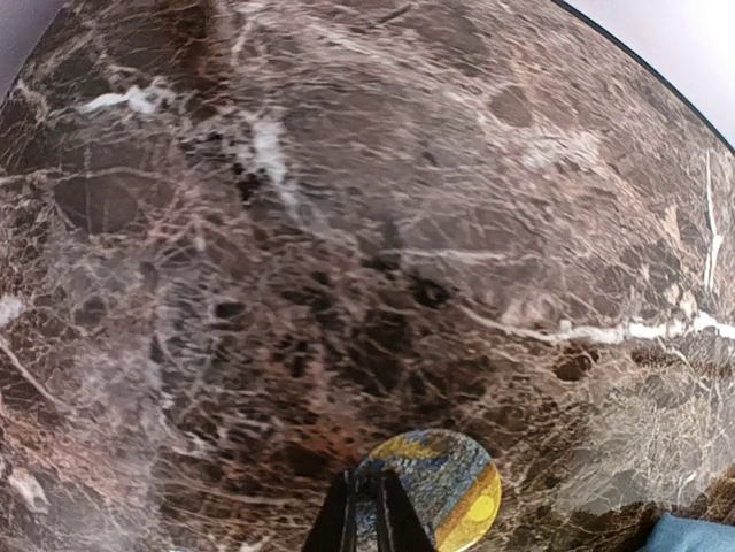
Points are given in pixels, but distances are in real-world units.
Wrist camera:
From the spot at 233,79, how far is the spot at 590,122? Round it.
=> 5in.
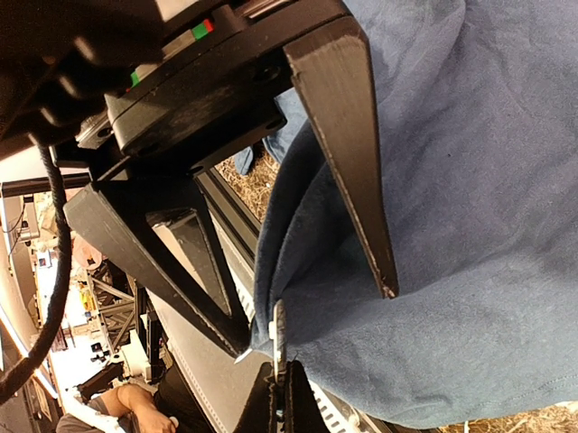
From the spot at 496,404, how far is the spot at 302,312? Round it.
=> 6in.
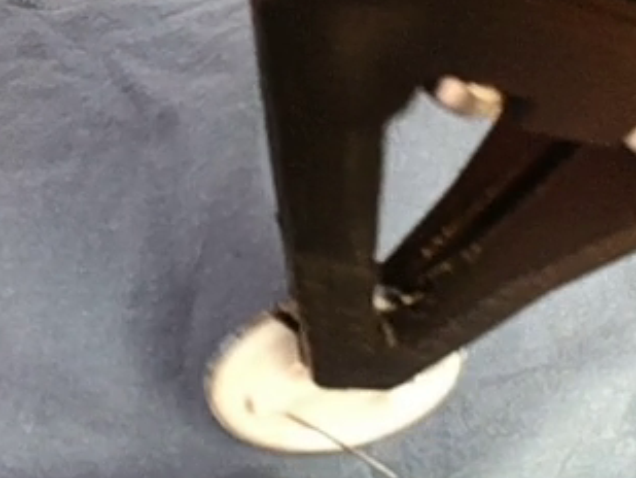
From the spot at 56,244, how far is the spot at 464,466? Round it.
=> 4in.
